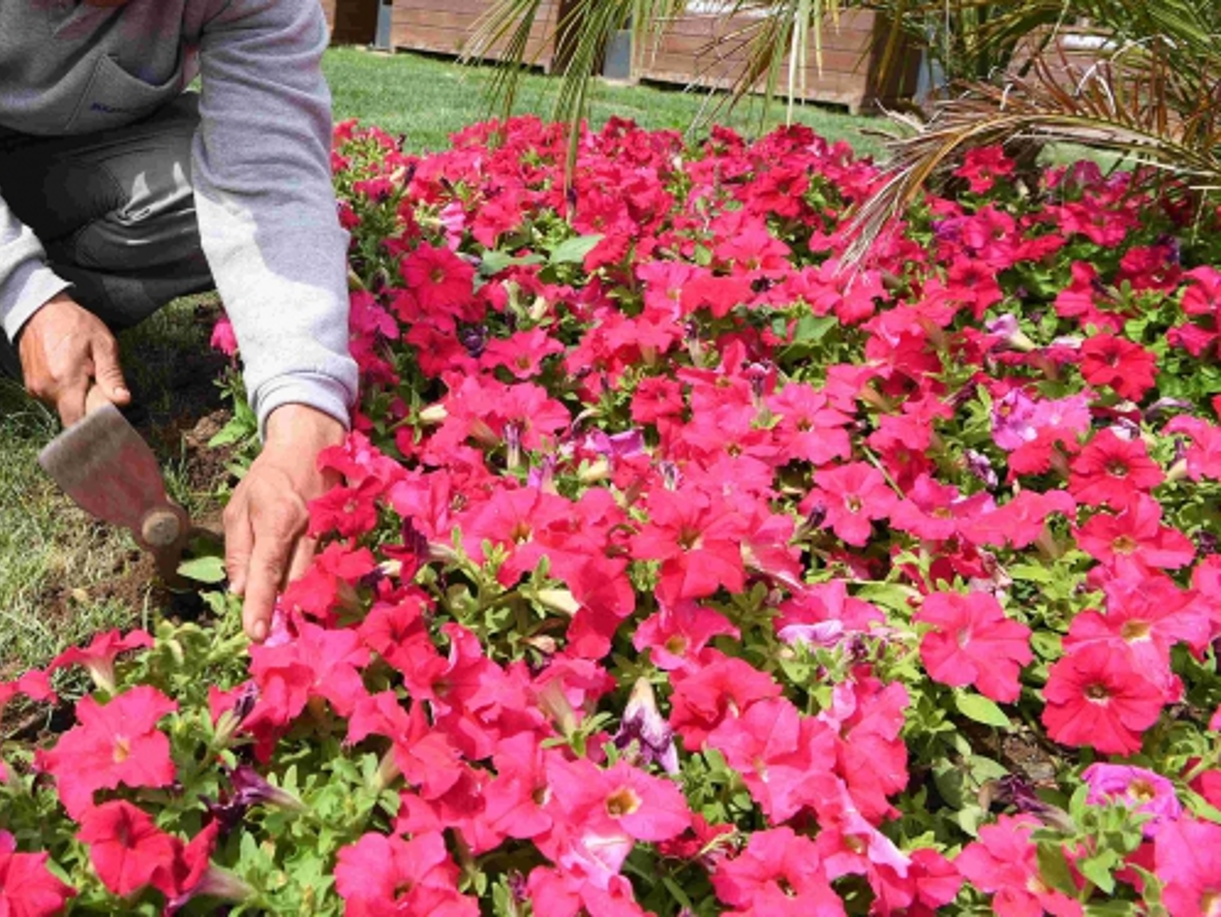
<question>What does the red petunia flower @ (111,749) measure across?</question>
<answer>6.8 centimetres</answer>
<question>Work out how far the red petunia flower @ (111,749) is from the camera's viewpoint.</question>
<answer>113.7 centimetres</answer>
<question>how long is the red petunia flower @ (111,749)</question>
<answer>9.6 centimetres</answer>
